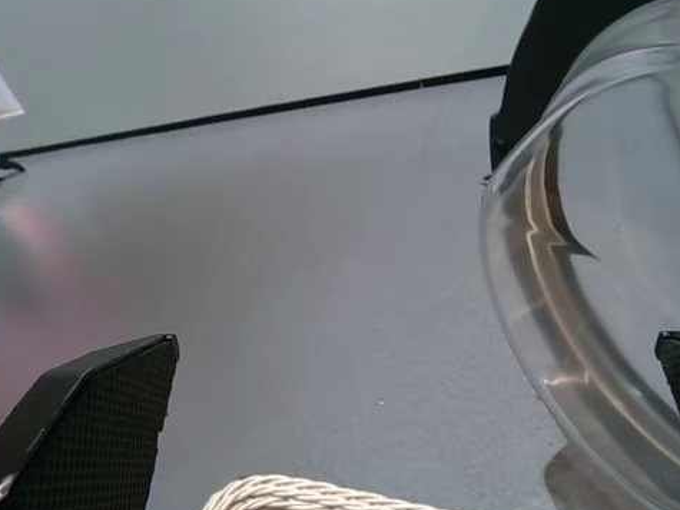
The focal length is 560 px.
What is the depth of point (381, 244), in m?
1.149
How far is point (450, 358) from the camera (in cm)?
85.8
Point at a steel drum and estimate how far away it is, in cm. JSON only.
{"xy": [663, 202], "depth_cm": 27.8}
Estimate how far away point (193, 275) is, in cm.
125.2
